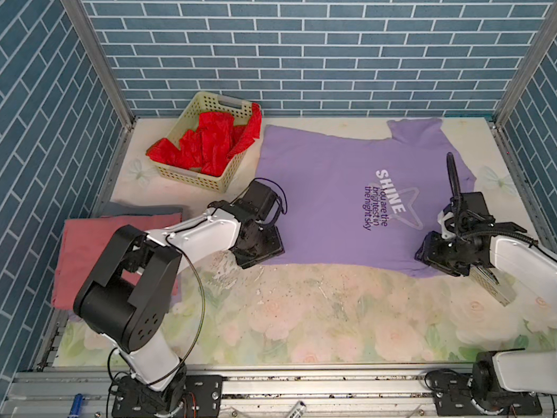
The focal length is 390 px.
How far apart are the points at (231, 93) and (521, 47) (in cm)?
83.9
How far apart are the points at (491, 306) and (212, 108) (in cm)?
92.6
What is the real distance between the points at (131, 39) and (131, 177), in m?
0.38
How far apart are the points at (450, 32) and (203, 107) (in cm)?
75.2
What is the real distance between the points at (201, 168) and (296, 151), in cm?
27.3
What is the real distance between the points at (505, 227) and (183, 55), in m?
0.90
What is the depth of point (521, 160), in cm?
118.0
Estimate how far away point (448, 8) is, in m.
0.99
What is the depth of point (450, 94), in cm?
122.2
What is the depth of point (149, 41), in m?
1.07
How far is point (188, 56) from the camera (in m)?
1.10
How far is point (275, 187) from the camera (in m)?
0.81
